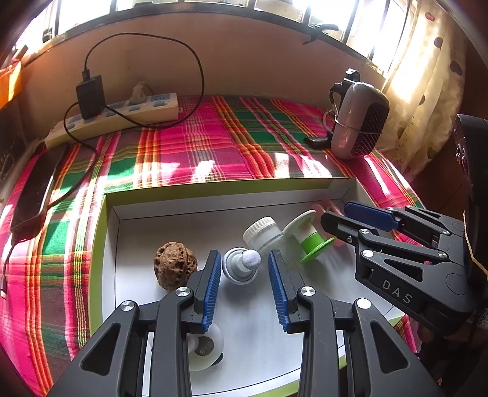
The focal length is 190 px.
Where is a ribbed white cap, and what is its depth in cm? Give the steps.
Position in the image: (267, 221)
Endpoints: (243, 239), (272, 218)
Size in pixels = √((272 − 243)² + (239 − 218)²) = 36 px
True size ≈ 2.6 cm
Distance from the camera = focal length × true size / size in pixels = 190 × 2.6 / 36 = 13.7 cm
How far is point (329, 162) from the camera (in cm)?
25.7
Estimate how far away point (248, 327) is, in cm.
10.9
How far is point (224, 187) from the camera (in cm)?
14.2
